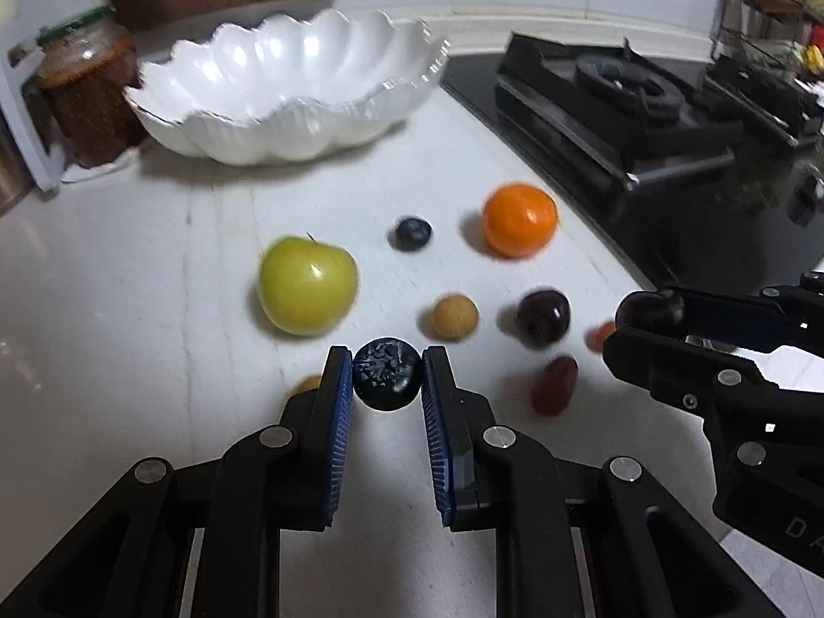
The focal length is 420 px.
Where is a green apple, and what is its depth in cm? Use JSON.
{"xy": [308, 284], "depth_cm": 17.5}
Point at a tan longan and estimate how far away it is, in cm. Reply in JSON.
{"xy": [446, 317], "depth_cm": 18.9}
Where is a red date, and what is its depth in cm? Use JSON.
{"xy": [554, 383], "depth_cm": 16.4}
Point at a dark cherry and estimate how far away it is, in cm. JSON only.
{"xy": [543, 317], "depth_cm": 18.4}
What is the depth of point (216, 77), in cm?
38.5
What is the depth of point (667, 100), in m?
0.311
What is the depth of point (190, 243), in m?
0.252
